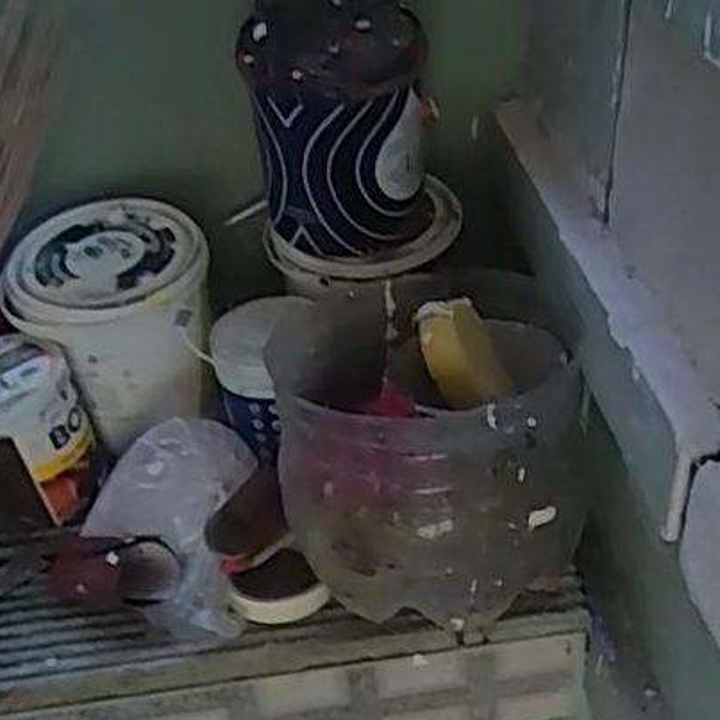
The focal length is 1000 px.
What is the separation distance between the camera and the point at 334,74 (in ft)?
2.552

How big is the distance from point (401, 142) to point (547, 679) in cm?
46.8

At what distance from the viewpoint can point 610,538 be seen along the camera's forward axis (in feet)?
2.681

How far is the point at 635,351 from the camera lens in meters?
0.638

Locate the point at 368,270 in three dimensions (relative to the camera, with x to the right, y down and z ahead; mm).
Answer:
(8, -77, 884)

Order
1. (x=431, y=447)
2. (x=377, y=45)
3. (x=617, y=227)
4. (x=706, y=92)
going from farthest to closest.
(x=377, y=45) → (x=617, y=227) → (x=431, y=447) → (x=706, y=92)

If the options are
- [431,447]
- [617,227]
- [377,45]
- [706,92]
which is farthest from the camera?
[377,45]

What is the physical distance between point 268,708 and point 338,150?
454mm

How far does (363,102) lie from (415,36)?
0.076 meters

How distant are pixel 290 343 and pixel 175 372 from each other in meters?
0.133

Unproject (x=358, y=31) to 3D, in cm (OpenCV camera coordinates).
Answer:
(0.0, -26.1, 82.4)

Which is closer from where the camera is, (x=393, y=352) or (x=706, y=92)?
(x=706, y=92)

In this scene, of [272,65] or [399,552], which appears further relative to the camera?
[272,65]

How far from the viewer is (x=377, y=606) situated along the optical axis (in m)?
0.727

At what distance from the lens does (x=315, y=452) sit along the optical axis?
0.700 m

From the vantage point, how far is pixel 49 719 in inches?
31.01

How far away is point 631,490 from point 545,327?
147 mm

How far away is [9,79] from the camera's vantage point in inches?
34.46

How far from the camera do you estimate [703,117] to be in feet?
1.708

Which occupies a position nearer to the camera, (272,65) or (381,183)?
(272,65)

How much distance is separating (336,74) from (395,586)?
385 millimetres

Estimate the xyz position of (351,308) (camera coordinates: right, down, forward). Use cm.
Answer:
(-0.7, -4.3, 85.3)

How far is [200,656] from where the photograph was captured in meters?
0.787
